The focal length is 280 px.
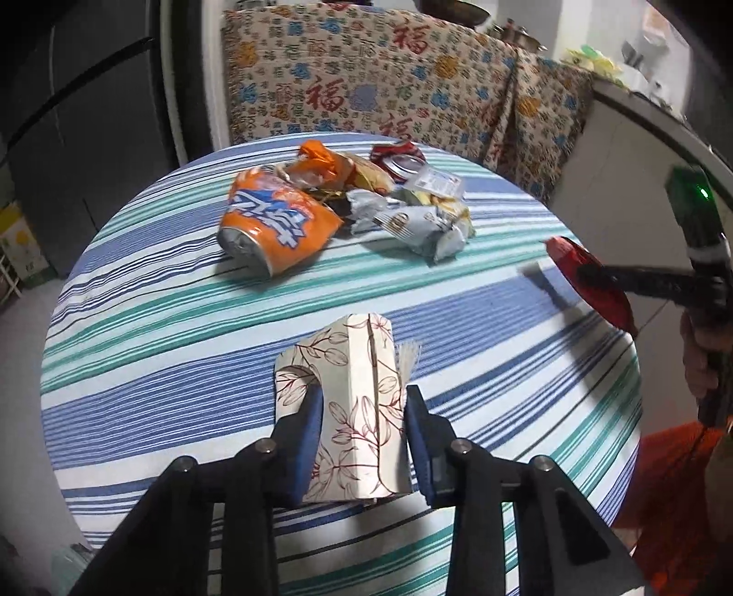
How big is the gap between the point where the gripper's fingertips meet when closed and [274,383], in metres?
0.055

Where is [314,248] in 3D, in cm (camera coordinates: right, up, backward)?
(-3.4, 4.9, -19.9)

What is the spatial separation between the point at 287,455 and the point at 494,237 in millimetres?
289

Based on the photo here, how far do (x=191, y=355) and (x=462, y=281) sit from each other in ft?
0.693

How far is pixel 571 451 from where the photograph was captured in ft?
0.444

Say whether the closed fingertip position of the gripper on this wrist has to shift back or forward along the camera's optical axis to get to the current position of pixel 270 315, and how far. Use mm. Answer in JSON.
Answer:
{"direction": "forward", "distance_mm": 52}

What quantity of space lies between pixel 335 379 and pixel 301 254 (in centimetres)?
11.2

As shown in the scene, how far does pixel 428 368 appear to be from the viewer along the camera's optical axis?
16.9 cm

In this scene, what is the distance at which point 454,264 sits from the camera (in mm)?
234

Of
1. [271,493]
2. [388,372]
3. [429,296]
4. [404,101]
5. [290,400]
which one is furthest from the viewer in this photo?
[404,101]

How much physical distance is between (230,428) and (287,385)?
42 mm

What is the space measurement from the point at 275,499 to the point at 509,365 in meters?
0.172

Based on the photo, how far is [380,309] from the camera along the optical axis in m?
0.195

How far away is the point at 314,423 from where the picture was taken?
0.300ft

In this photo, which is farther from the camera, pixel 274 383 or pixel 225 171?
pixel 225 171

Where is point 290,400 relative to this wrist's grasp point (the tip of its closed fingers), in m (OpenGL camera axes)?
(-0.036, -0.008, -0.004)

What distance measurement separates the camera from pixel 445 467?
6.8 cm

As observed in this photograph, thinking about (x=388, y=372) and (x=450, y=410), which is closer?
(x=388, y=372)

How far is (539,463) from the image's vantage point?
6.1 centimetres

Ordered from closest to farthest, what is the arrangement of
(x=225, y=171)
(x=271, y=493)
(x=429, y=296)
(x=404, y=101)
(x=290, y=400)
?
(x=271, y=493)
(x=290, y=400)
(x=429, y=296)
(x=225, y=171)
(x=404, y=101)

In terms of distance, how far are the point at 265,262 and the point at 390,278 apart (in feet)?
0.311

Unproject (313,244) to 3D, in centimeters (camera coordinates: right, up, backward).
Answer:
(-3.5, 5.2, -19.8)

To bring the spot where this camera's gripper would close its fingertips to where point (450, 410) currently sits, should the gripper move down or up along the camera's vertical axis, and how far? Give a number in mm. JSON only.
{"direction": "down", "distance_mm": 21}

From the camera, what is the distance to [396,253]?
23.4cm

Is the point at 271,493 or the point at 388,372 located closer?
the point at 271,493

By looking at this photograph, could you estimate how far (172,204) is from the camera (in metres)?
0.268

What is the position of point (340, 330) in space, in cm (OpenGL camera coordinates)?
(-0.9, -0.6, -11.6)
